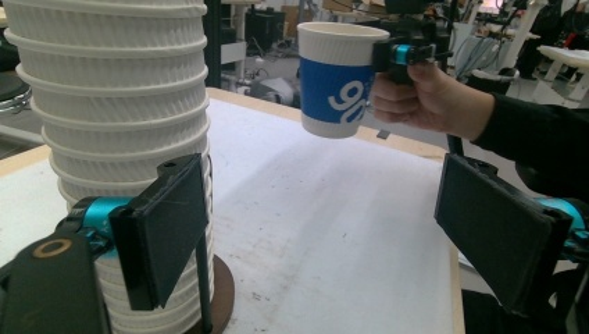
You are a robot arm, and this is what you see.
Operator: Depth estimate for the single white-and-blue paper cup, please. Write "NOT_FOUND" for anything that's not in the picture.
Robot: ~250 millimetres
